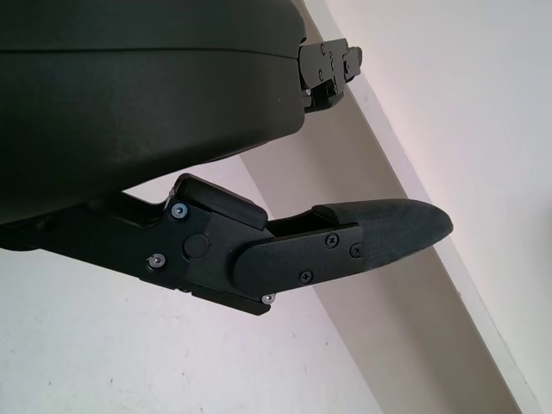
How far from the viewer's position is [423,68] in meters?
0.465

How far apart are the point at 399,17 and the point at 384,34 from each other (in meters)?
0.028

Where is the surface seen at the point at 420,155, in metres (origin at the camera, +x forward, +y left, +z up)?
(0.507, -0.218, 0.072)

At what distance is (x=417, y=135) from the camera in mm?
496

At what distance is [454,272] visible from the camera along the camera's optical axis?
52.3 centimetres

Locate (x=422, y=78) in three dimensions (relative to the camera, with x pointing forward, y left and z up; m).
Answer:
(0.469, -0.205, 0.175)

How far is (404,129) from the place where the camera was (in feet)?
1.616

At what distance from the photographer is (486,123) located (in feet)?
1.586

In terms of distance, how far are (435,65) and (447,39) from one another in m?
0.034

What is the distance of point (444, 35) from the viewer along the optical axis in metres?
0.452

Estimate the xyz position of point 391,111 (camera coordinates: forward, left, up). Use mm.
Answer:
(483, -166, 132)

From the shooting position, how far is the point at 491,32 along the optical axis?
1.465 ft

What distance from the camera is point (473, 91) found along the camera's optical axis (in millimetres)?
470

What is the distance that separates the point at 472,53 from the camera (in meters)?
0.455
